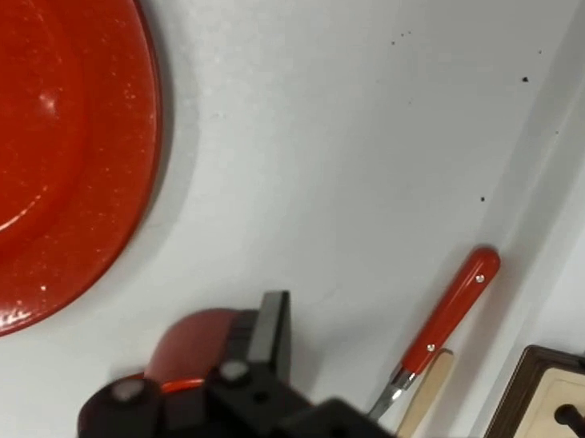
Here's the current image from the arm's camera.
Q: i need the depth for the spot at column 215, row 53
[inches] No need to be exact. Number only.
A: 12
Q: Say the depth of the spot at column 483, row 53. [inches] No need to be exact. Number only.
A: 12
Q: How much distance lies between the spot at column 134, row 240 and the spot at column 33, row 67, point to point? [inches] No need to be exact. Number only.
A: 4
